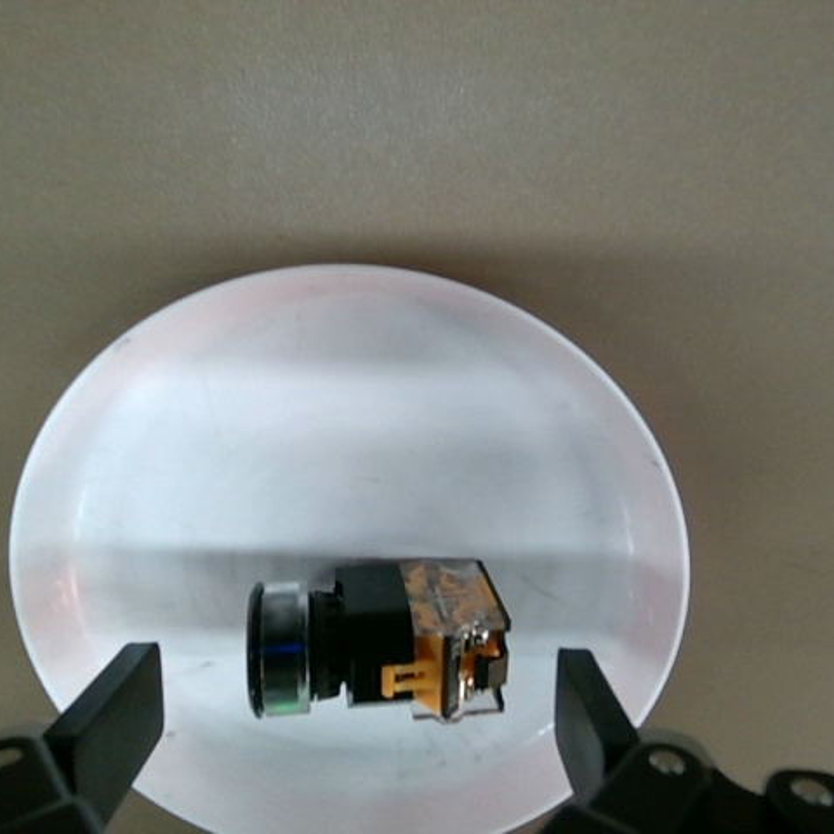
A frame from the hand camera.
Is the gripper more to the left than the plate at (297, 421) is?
no
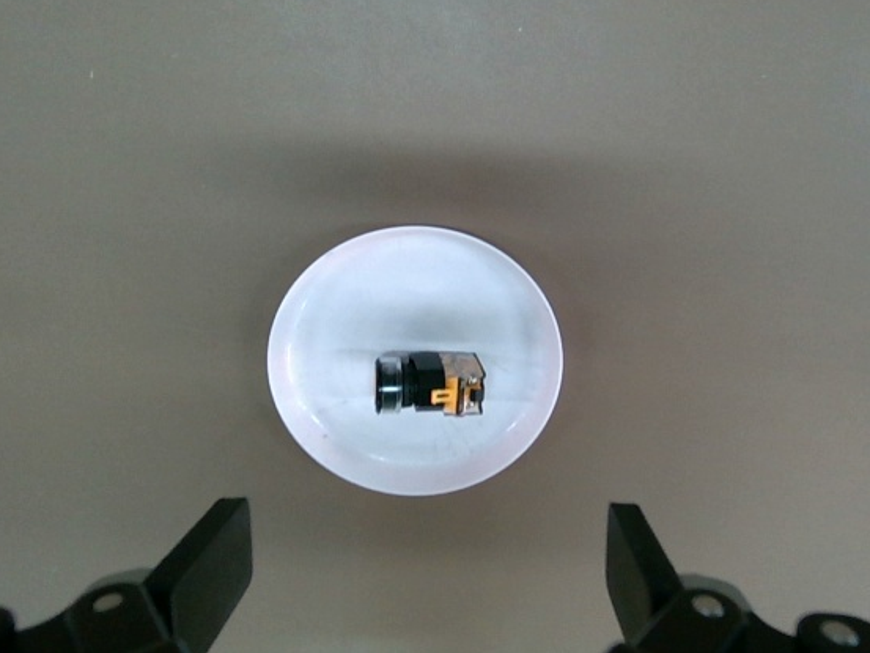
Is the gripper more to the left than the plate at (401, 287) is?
no
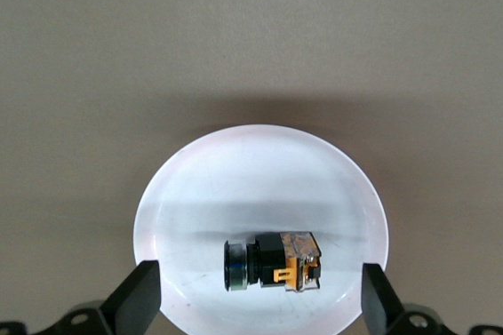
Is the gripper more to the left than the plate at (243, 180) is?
no
